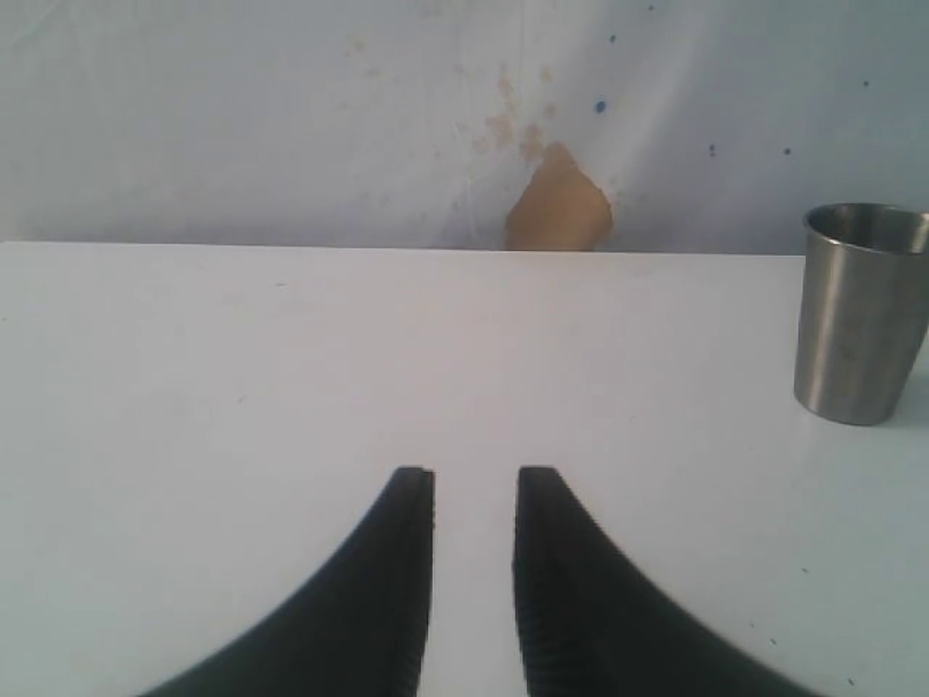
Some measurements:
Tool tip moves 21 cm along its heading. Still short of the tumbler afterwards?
Yes.
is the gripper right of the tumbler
No.
